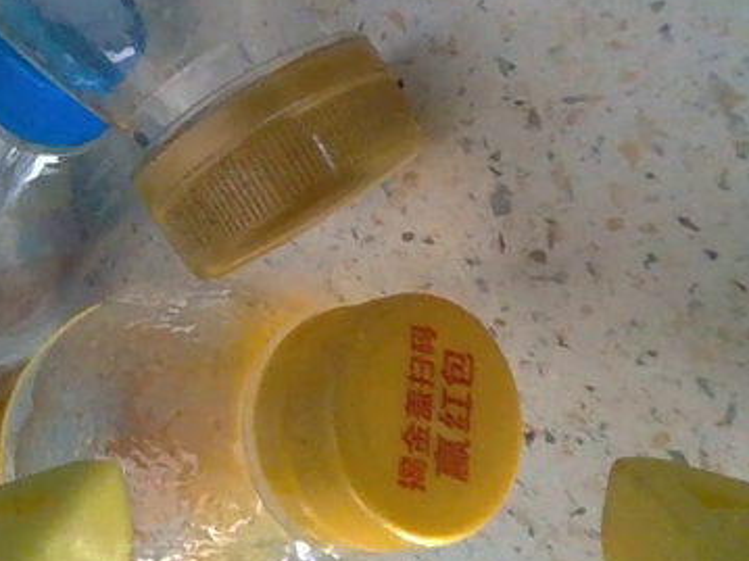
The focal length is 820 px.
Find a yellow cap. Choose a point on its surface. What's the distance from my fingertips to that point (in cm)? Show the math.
Where the fingertips would meet: at (365, 501), depth ≈ 9.3 cm
Yellow cap: at (301, 138), depth ≈ 10.3 cm
Ahead = object depth - fingertip depth = 10.3 - 9.3 = 1.0 cm
Right of the fingertips ≈ -0.8 cm
Down from the fingertips ≈ -4.2 cm
Total distance = √(ahead² + right² + down²) = √(1.0² + (-0.8)² + (-4.2)²) = 4.4 cm
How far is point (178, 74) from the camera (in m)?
0.115
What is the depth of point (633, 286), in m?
0.110
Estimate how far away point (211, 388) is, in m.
0.113
